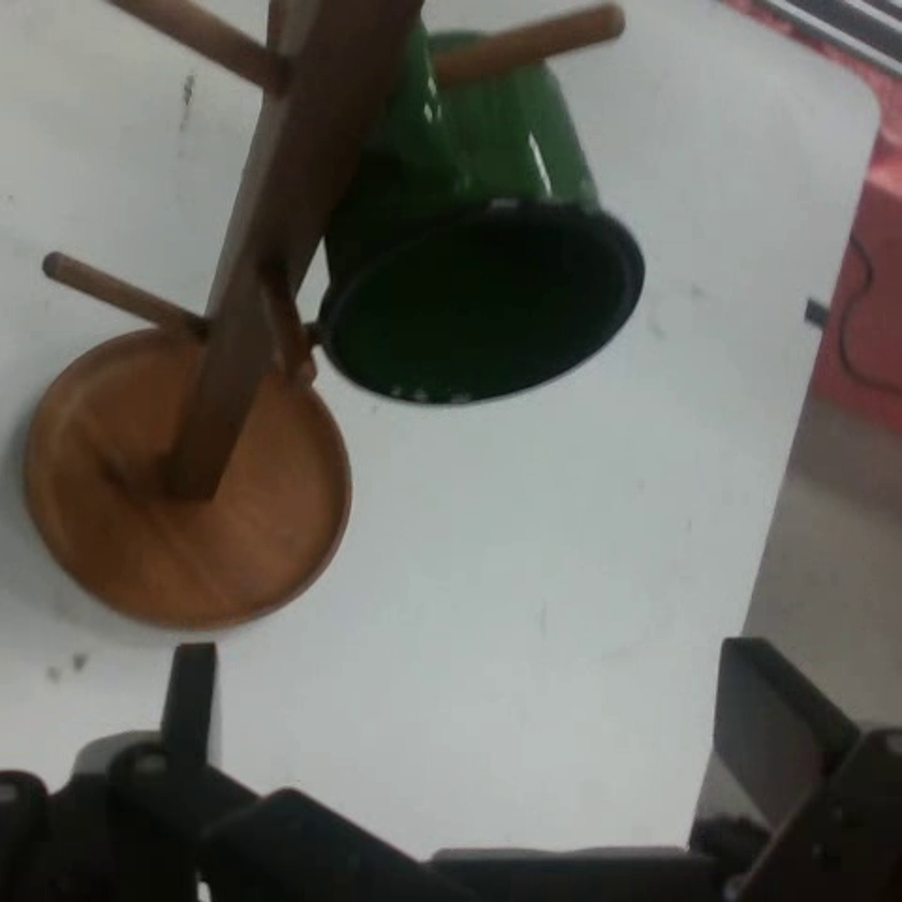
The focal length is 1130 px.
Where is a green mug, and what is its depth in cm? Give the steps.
Location: (482, 271)
Endpoints: (420, 401), (559, 91)
Span in the image = √((559 − 420)² + (401 − 91)²) = 340 px
True span ≈ 9.8 cm
Distance = focal length × true span / span in the image = 1130 × 9.8 / 340 = 32.6 cm
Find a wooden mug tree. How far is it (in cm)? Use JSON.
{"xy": [190, 470], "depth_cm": 48.8}
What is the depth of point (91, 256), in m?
0.57
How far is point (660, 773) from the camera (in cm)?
52.3
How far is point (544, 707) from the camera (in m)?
0.52
